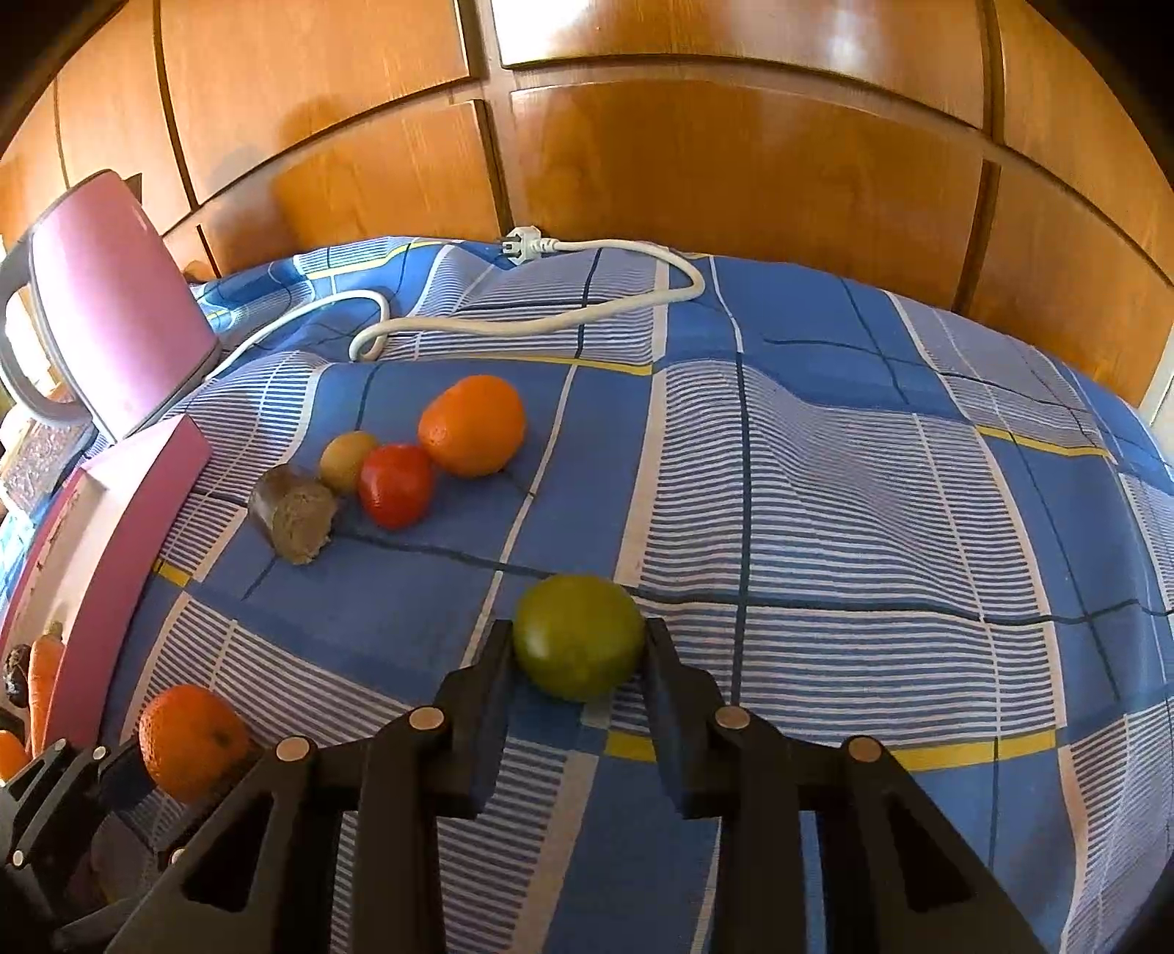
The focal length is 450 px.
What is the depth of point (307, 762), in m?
0.06
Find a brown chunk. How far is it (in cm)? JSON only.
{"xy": [293, 519], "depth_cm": 13.7}
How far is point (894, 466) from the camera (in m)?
0.15
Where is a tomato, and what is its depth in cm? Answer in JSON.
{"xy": [397, 483], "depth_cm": 14.7}
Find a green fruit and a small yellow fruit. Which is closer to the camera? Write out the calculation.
Green fruit: at (577, 645), depth ≈ 9.9 cm
Small yellow fruit: at (345, 460), depth ≈ 15.3 cm
Comparison: 9.9 < 15.3
Closer: green fruit
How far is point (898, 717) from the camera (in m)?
0.09
